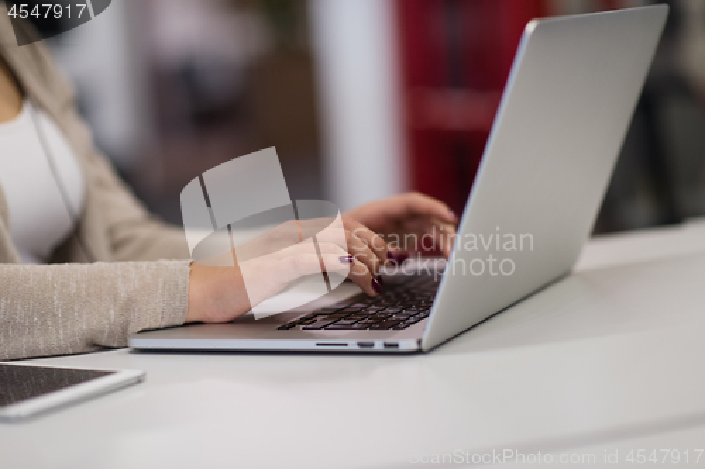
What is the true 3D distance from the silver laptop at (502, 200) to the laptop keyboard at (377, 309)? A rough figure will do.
156 mm
